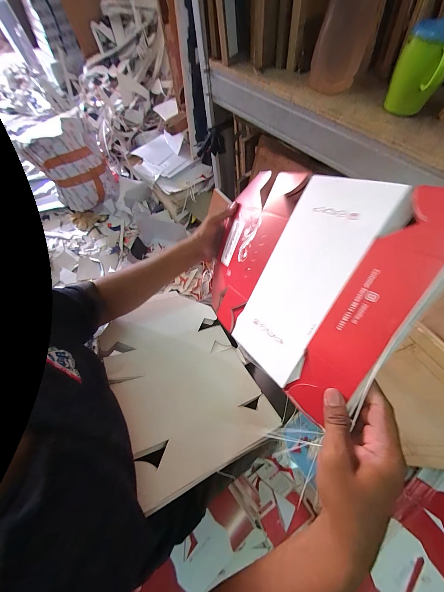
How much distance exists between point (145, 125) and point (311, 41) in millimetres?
1438

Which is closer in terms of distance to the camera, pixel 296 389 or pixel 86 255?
pixel 296 389

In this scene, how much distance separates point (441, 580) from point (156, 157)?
1.76 metres

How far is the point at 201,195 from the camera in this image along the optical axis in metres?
1.20

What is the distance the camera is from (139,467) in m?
0.32

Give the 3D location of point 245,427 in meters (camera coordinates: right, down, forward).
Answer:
(0.043, 0.242, 0.412)

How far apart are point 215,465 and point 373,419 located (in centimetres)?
24.7

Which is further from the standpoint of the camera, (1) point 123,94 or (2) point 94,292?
(1) point 123,94

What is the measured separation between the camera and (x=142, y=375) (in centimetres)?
42.9

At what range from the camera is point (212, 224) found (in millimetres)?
471

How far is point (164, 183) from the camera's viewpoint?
113.8 cm

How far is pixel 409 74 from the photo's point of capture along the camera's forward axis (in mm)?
334

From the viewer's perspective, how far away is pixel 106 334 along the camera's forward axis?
472 millimetres

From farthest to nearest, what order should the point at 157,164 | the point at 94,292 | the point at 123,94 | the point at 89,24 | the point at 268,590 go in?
1. the point at 89,24
2. the point at 123,94
3. the point at 157,164
4. the point at 94,292
5. the point at 268,590

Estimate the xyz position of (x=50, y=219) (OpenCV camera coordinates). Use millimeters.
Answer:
(-1115, -493, 1453)

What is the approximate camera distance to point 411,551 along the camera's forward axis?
0.51 metres

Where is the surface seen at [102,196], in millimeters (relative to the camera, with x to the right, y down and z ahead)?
(-734, -609, 1374)

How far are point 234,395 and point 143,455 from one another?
0.618 ft

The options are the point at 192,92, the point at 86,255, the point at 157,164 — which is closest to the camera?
the point at 192,92

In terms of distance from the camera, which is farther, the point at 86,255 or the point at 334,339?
the point at 86,255

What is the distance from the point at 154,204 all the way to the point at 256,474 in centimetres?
150.4

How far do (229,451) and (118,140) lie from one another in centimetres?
187.3

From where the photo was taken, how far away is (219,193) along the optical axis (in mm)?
856
